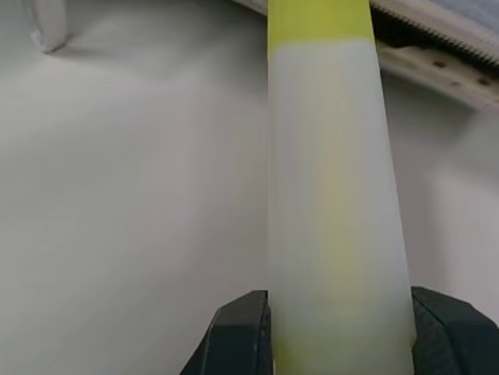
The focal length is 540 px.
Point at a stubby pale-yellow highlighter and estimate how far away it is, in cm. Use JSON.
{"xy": [339, 288], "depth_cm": 8.9}
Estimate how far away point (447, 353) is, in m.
0.07
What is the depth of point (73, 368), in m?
0.13
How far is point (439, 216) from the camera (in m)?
0.17
